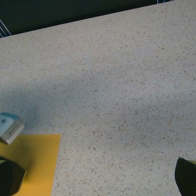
Should the jaws be shifted right to match up with the orange sheet located at (36,174)? (Y/N) N
How far must the jaws travel forward to reach the level of the orange sheet located at (36,174) (centimeters)? about 15.4 centimeters
vertical offset, wrist-cam image, gripper line to the orange sheet located at (36,174)
In centimeters, please. down: 17.6 centimeters
